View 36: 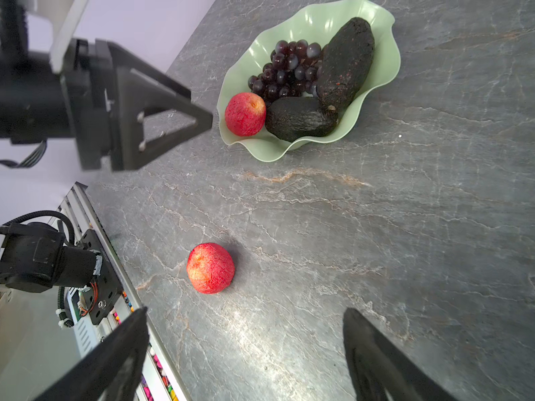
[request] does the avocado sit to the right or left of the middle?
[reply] right
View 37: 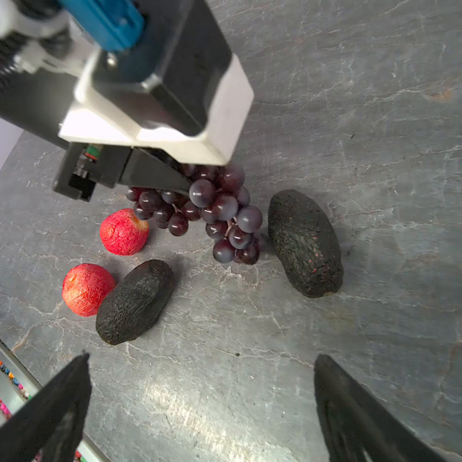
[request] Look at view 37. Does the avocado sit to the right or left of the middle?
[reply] left
